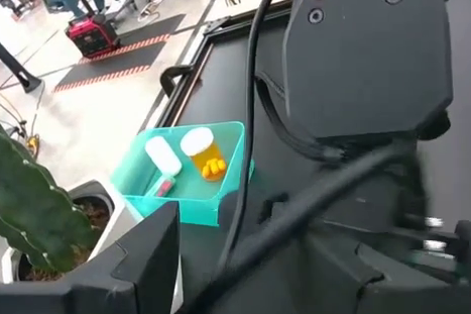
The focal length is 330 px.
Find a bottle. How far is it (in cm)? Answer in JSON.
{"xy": [161, 154], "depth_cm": 50.2}
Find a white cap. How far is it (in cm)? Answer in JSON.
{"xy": [198, 139], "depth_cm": 46.2}
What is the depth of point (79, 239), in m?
0.30
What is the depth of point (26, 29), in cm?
508.6
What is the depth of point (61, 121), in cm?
319.5
